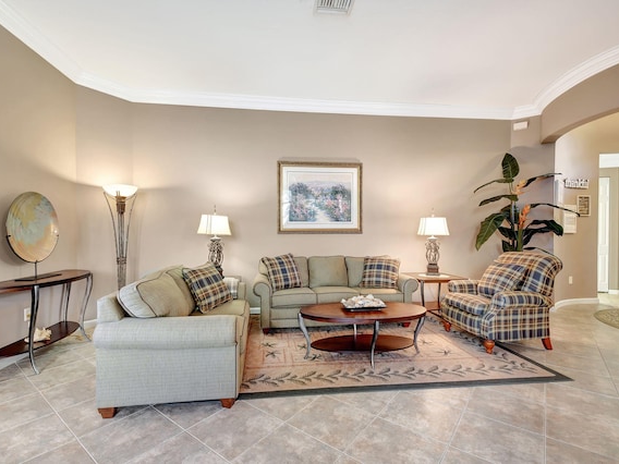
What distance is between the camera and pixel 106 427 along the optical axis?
6.36ft

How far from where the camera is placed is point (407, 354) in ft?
10.1

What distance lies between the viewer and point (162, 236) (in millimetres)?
4337

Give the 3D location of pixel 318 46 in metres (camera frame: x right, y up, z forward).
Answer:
(0.09, 1.95, 3.25)

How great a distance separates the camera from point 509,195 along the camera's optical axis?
14.6 feet

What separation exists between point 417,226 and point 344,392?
3.14 meters

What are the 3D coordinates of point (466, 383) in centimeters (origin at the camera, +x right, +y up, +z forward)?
(127, -123, 253)

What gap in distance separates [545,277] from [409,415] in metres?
2.25

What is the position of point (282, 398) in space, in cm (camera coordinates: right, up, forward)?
(-20, -123, 228)

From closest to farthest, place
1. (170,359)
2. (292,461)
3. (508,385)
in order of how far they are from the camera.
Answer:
1. (292,461)
2. (170,359)
3. (508,385)

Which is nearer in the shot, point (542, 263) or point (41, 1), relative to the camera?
point (41, 1)

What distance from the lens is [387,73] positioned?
150 inches

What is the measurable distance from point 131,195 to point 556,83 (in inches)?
226

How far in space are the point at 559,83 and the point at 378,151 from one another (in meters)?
2.41

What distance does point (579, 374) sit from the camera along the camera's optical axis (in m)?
2.72

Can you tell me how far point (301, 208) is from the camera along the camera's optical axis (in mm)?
4616

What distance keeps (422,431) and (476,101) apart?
14.8 feet

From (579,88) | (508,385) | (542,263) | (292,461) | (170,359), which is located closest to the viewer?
(292,461)

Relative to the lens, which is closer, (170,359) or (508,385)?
(170,359)

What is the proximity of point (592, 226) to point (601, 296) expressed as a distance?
5.14ft

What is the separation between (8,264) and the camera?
2792 mm

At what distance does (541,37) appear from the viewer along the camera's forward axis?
10.3ft

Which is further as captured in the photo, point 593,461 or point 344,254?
point 344,254
